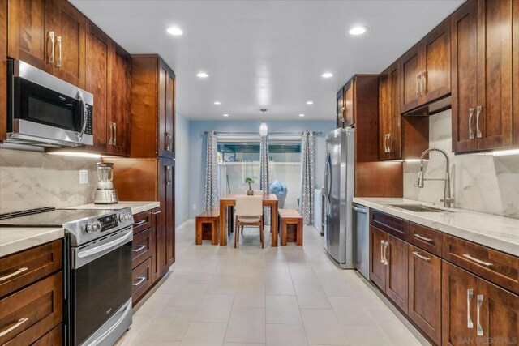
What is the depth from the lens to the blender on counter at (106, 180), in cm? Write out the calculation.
Opposite edges: (106, 162), (106, 204)
True span across the line of sight ≈ 39.2 cm
Span in pixels = 204 − 162 = 42 px
Focal length ≈ 290 px
Distance from the camera = focal length × true span / span in pixels = 290 × 39.2 / 42 = 270.7 cm
